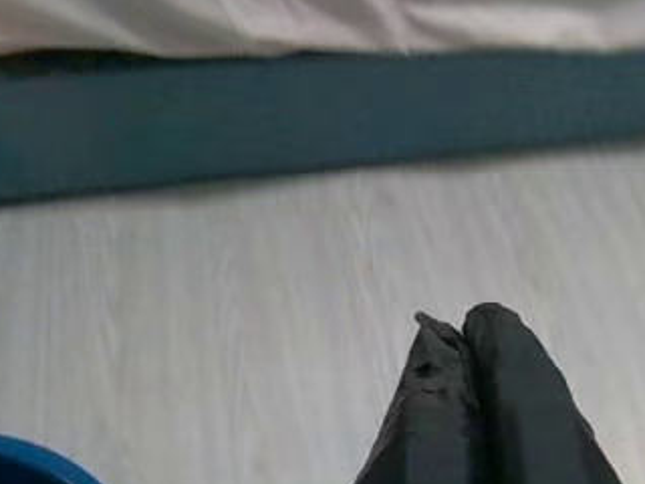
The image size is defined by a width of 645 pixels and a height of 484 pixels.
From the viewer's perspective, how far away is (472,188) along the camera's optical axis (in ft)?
3.440

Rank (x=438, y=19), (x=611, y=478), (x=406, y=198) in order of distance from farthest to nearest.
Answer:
1. (x=406, y=198)
2. (x=438, y=19)
3. (x=611, y=478)

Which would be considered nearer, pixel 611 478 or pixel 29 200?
pixel 611 478

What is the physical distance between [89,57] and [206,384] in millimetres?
352

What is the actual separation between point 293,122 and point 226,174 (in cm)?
11.7

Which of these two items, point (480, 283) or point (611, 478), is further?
point (480, 283)

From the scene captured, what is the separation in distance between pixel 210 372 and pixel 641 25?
2.000ft

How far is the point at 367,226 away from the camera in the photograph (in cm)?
100.1

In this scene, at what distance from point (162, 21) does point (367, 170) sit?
1.150ft

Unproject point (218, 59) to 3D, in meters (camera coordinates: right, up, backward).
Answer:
(-0.106, 0.189, -0.873)

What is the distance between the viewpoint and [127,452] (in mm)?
809

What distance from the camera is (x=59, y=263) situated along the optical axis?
0.955 meters

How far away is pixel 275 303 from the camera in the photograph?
3.043ft

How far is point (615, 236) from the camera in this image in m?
1.001

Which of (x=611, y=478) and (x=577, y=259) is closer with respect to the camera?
(x=611, y=478)

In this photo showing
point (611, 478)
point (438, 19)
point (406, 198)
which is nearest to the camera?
point (611, 478)

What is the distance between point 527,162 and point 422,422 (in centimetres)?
104.4

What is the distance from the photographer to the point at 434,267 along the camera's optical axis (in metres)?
0.964

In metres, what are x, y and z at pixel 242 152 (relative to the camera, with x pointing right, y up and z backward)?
(-0.092, 0.105, -0.986)

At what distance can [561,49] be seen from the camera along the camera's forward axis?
0.923m

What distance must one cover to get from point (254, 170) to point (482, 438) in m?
0.961

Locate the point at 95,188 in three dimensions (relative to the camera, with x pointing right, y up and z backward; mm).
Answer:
(-266, 63, -998)

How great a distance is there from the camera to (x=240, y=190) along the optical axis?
1039mm
